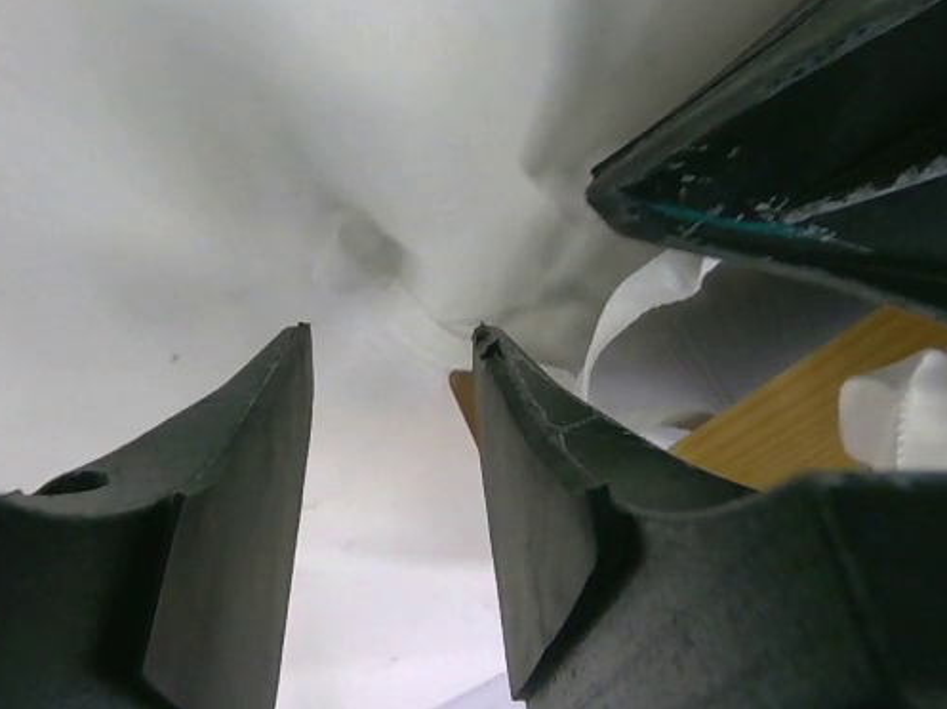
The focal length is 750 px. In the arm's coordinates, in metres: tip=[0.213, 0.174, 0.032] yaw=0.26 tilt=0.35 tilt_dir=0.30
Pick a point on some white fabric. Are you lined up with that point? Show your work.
White fabric: at (256, 35)
Where the gripper would land: (353, 249)
Error right in the picture ≈ -0.014 m
Error up in the picture ≈ 0.056 m
Picture right, in the arm's axes = (cos(yaw), sin(yaw)) = (cos(0.26), sin(0.26)) = (0.966, 0.257)
Picture up, in the arm's axes = (-sin(yaw), cos(yaw)) = (-0.257, 0.966)
Move = error right × picture right + error up × picture up = -0.014 × (0.966, 0.257) + 0.056 × (-0.257, 0.966) = (-0.028, 0.050) m
New position = tip + move = (0.213, 0.174) + (-0.028, 0.050) = (0.185, 0.224) m
Distance to move = √((-0.028)² + 0.050²) = 0.057 m
Lined up (within 0.02 m)? 0.057 ≥ 0.02, so no
